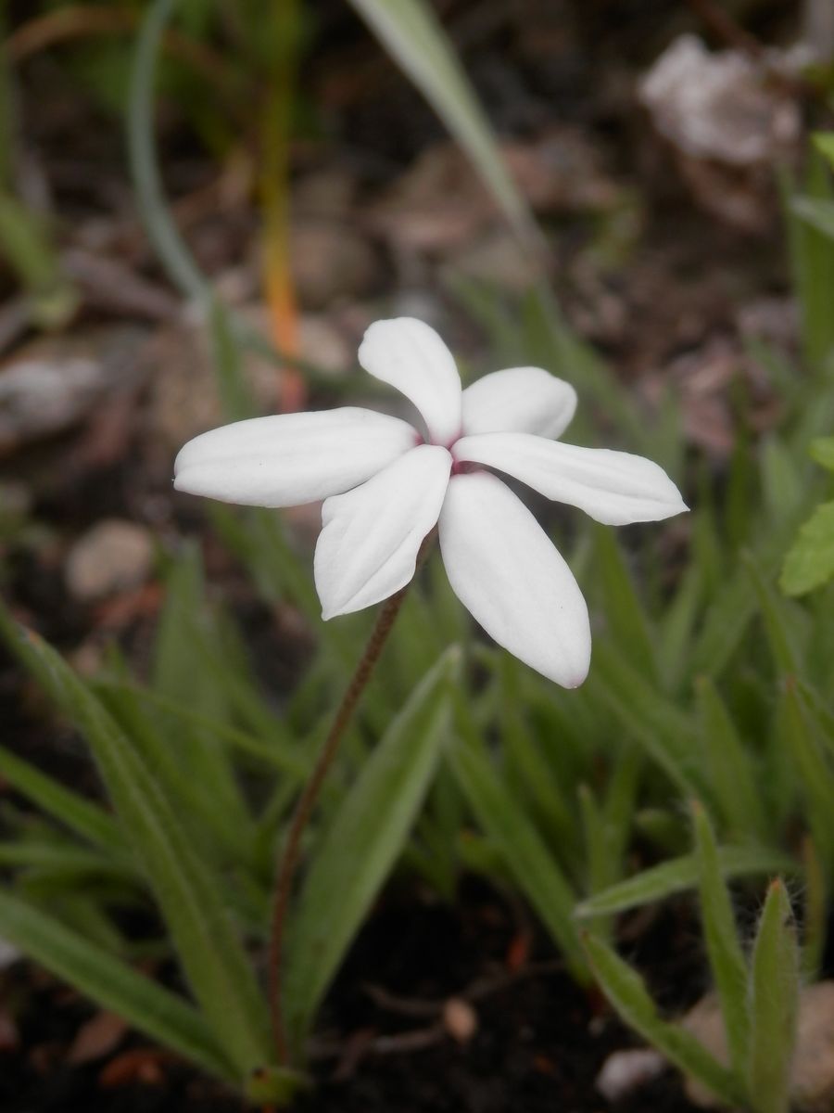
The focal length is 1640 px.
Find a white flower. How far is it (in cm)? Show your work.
Location: (441, 491)
Edges: (196, 438), (682, 508)
Apparent size = √((682 − 196)² + (508 − 438)²) = 491 px
Real size ≈ 2.9 cm
Distance = focal length × real size ÷ apparent size = 1640 × 2.9 ÷ 491 = 9.7 cm
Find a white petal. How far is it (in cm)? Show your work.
Location: (291, 455)
Edges: (176, 473), (416, 438)
Apparent size = √((416 − 176)² + (473 − 438)²) = 243 px
Real size ≈ 1.4 cm
Distance = focal length × real size ÷ apparent size = 1640 × 1.4 ÷ 243 = 9.4 cm
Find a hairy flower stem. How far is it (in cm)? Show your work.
Location: (309, 805)
Edges: (278, 1058), (424, 542)
Apparent size = √((424 − 278)² + (1058 − 542)²) = 536 px
Real size ≈ 3.7 cm
Distance = focal length × real size ÷ apparent size = 1640 × 3.7 ÷ 536 = 11.3 cm
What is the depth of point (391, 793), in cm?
13.2
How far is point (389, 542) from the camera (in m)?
0.09
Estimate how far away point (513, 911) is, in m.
0.15
